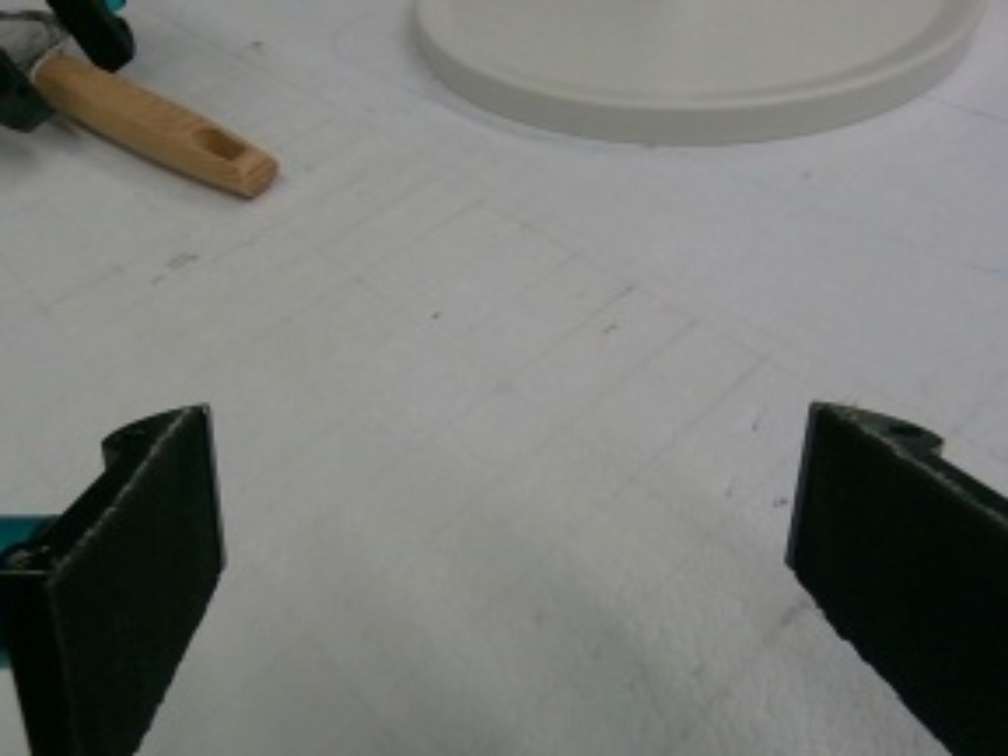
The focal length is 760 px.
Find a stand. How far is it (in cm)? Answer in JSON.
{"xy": [705, 57], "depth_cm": 24.7}
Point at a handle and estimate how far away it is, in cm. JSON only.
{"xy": [159, 131], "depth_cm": 25.1}
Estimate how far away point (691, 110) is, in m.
0.230
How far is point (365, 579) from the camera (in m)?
0.152
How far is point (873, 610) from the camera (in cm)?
8.4
